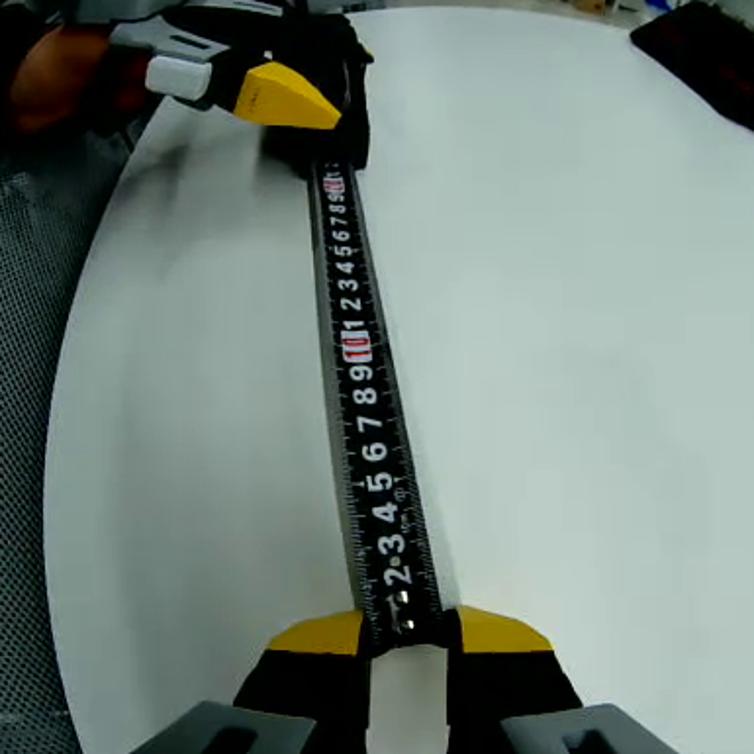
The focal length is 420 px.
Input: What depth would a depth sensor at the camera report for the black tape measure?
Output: That's 0.113 metres.
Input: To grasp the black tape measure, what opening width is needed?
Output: Around 0.022 metres across.
